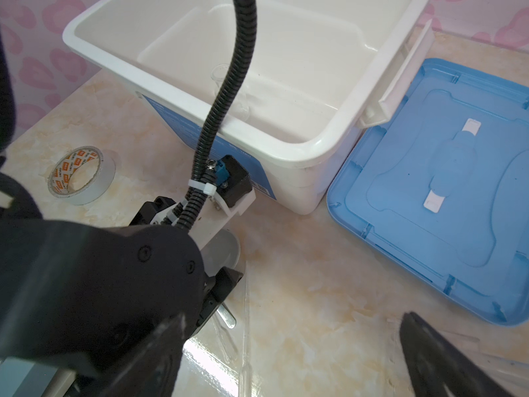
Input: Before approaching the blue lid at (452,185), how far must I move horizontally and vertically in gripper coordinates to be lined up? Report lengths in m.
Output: It's 0.221 metres right and 0.032 metres down in the gripper's frame.
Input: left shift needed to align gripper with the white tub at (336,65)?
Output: Nope
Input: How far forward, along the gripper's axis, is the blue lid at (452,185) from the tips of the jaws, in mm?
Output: 211 millimetres more.
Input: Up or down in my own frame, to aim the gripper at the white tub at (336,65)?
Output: Shift up.
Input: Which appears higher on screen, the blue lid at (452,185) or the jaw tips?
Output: In the frame, the blue lid at (452,185) appears higher than the jaw tips.
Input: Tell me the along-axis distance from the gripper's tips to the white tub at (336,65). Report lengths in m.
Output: 0.308 metres along the approach axis.
